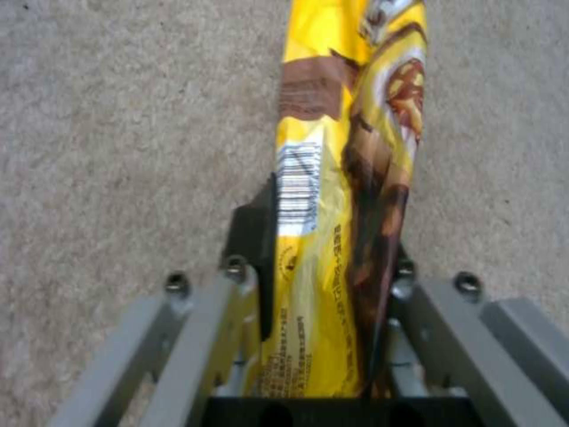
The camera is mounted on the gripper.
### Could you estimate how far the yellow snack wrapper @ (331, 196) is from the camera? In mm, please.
111mm.

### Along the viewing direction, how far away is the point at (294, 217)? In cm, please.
11.1cm.

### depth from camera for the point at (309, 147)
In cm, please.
11.7cm.

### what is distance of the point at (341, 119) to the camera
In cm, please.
11.7cm.

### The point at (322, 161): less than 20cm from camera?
Yep.

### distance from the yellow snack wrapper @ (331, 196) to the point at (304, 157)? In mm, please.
16mm.

